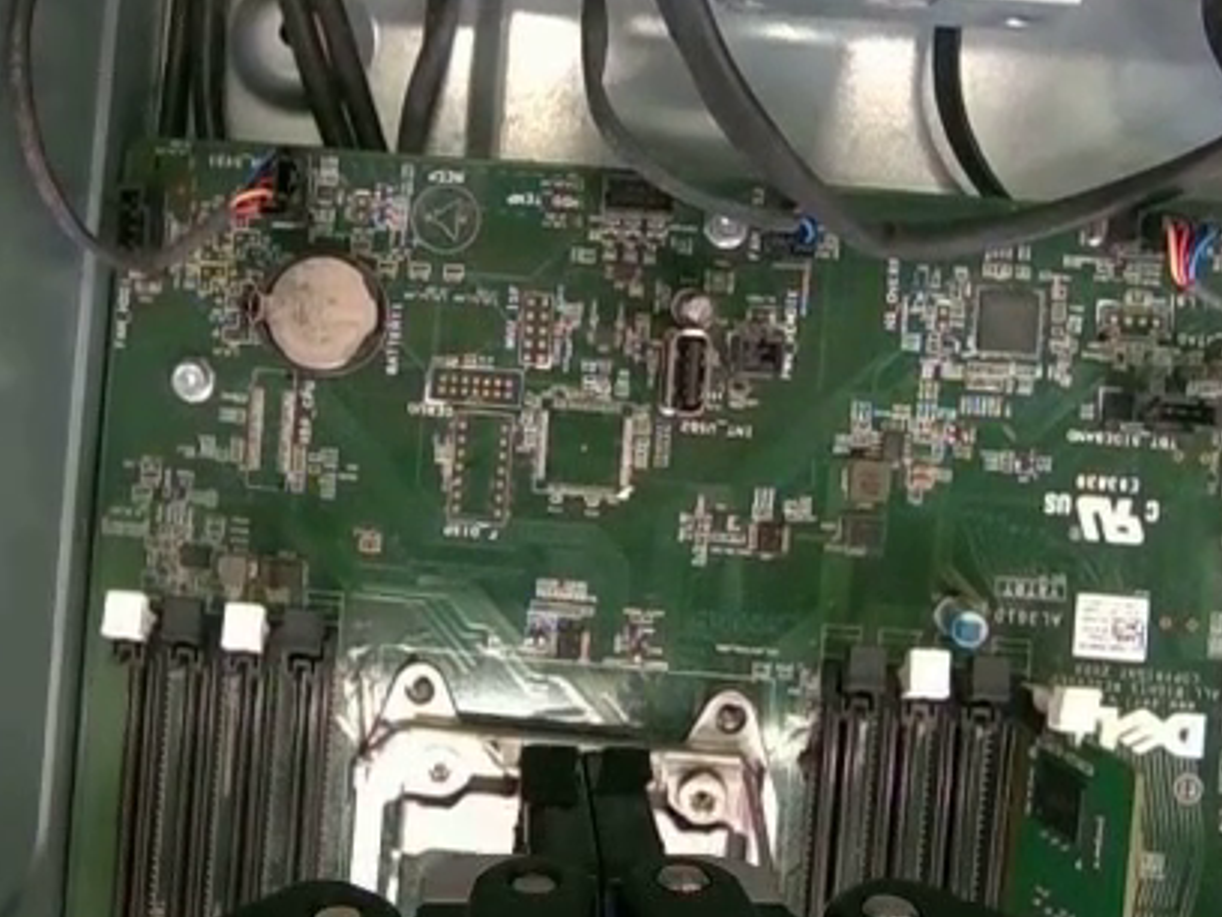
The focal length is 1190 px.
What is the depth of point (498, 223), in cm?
21.6
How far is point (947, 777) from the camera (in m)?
0.208
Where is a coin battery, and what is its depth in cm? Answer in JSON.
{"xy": [321, 313], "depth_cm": 21.1}
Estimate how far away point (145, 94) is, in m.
0.227
